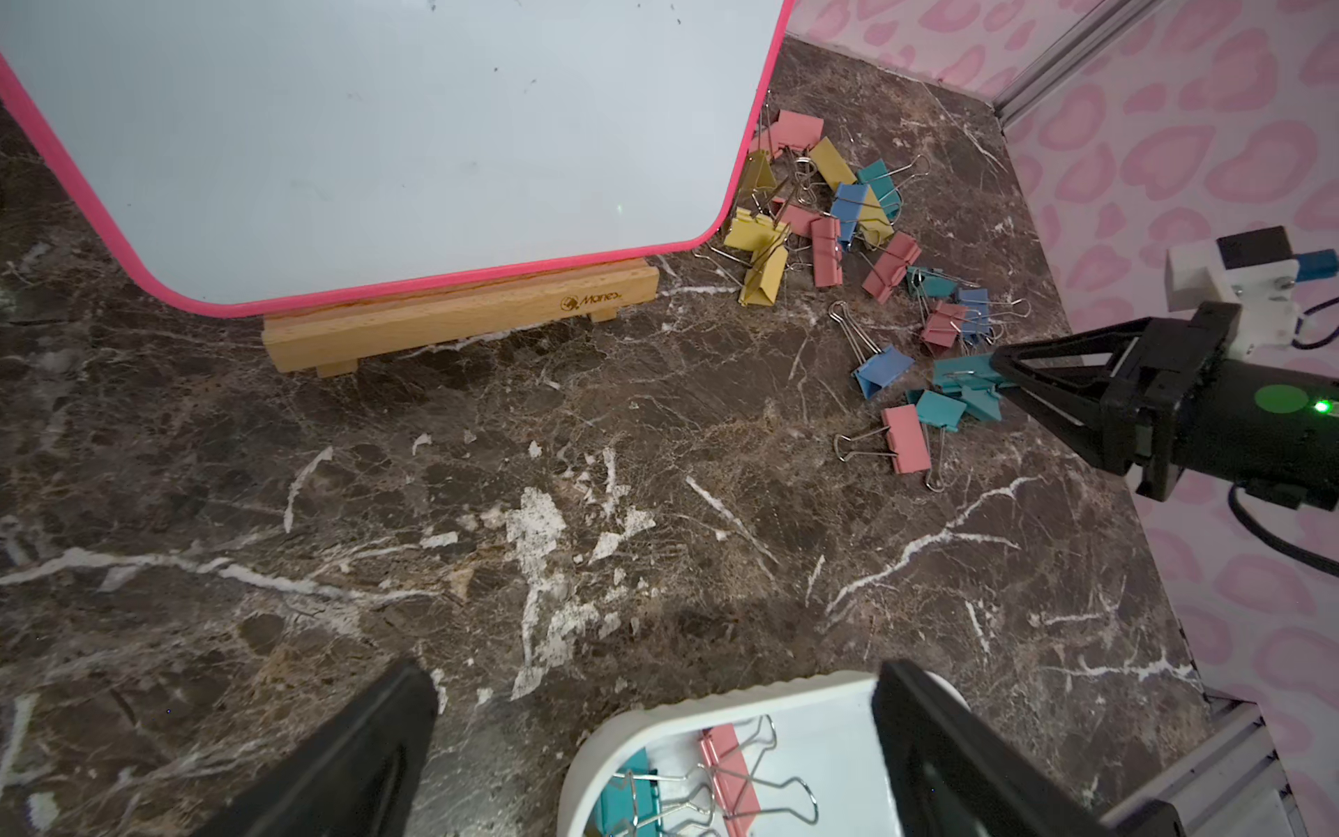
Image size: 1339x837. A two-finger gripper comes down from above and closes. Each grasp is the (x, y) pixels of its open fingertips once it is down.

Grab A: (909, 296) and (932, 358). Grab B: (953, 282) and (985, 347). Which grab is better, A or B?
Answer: B

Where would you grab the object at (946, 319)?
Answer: [[940, 299], [963, 349]]

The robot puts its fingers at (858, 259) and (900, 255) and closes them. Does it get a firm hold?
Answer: Yes

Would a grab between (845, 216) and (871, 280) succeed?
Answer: No

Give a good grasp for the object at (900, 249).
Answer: [[858, 257], [911, 282]]

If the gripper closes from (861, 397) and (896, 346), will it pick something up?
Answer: Yes

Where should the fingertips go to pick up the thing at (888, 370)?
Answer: [[865, 345], [894, 393]]

